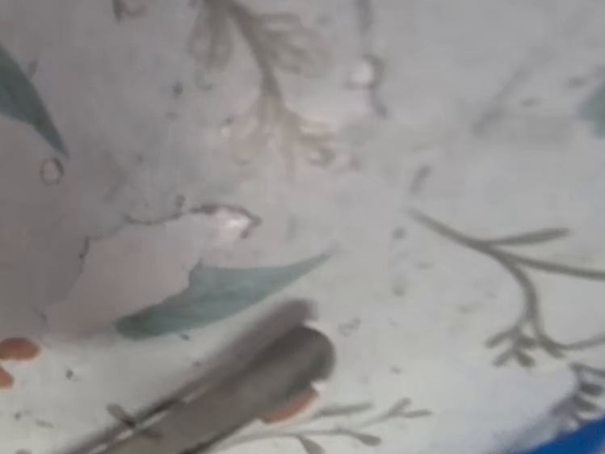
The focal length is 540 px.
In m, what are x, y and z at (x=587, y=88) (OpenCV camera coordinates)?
(0.030, -0.015, 0.081)

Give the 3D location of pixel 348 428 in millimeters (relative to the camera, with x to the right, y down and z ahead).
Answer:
(8, 36, 114)

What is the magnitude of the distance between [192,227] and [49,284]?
21 millimetres

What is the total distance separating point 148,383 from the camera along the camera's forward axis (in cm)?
8.8

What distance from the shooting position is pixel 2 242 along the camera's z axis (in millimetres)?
62

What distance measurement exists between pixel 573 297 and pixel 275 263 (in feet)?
0.165

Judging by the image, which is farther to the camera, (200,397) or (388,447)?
(388,447)

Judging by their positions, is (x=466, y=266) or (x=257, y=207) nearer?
(x=257, y=207)

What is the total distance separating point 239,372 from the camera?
3.69 inches

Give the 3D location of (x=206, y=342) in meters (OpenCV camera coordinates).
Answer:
(-0.015, 0.017, 0.087)

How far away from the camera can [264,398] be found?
0.100 meters

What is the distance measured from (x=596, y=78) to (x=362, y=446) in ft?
0.236

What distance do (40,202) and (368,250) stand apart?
0.047m

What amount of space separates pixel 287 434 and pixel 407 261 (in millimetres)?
41

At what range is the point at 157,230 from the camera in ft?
0.230

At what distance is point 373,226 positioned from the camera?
83 mm

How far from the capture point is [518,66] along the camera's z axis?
0.247 feet

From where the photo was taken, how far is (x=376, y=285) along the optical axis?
9.1cm

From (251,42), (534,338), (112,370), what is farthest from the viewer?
(534,338)

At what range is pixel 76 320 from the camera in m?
0.074

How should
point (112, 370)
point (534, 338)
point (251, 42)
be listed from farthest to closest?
point (534, 338)
point (112, 370)
point (251, 42)
